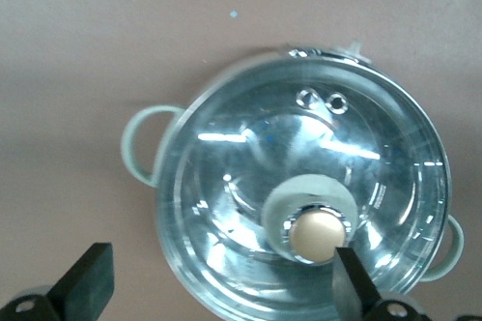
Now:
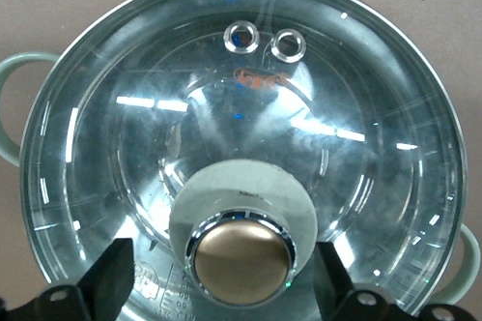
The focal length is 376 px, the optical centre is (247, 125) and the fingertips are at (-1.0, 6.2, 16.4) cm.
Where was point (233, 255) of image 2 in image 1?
[314, 231]
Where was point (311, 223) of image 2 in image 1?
[353, 213]
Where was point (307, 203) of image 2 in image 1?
[351, 200]
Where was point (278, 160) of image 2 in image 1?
[325, 175]
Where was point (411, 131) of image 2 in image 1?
[411, 151]
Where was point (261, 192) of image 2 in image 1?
[322, 194]
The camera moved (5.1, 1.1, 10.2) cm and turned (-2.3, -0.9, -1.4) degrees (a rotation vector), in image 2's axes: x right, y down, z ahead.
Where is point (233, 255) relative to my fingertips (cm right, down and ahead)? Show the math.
In image 1: (314, 231)
Lens distortion: small
Without the rotation = (314, 231) rotated by (2.3, 0.9, 1.4) degrees = (317, 217)
Disparity in x = 317 - 233 = 84 px
Pixels from centre = 317 - 247 = 70 px
Depth = (focal length * move right - pixels from centre * move ahead) / disparity = (376 * 5.1 - 70 * 10.2) / 84 = (1917.6 - 714) / 84 = 1203.6 / 84 = 14.3 cm
Right of the camera = (x - centre x) * depth / focal length = (233 - 247) * 14.3 / 376 = -0.5 cm
Down from the camera = (y - centre y) * depth / focal length = (255 - 125) * 14.3 / 376 = 4.9 cm
From the fingertips = (right, down, depth) - fingertips = (-0.5, 4.9, 14.3) - (-1.0, 6.2, 16.4) = (0.5, -1.3, -2.1) cm
Between the fingers? maybe
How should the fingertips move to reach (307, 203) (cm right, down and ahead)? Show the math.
In image 1: (351, 200)
Lens distortion: small
Without the rotation = (351, 200) rotated by (2.3, 0.9, 1.4) degrees = (355, 187)
Disparity in x = 355 - 307 = 48 px
Pixels from centre = 355 - 247 = 108 px
Depth = (focal length * move right - pixels from centre * move ahead) / disparity = (376 * 5.1 - 108 * 10.2) / 48 = (1917.6 - 1101.6) / 48 = 816 / 48 = 17.0 cm
Right of the camera = (x - centre x) * depth / focal length = (307 - 247) * 17.0 / 376 = 2.7 cm
Down from the camera = (y - centre y) * depth / focal length = (203 - 125) * 17.0 / 376 = 3.5 cm
From the fingertips = (right, down, depth) - fingertips = (2.7, 3.5, 17.0) - (-1.0, 6.2, 16.4) = (3.7, -2.7, 0.6) cm
Between the fingers? no
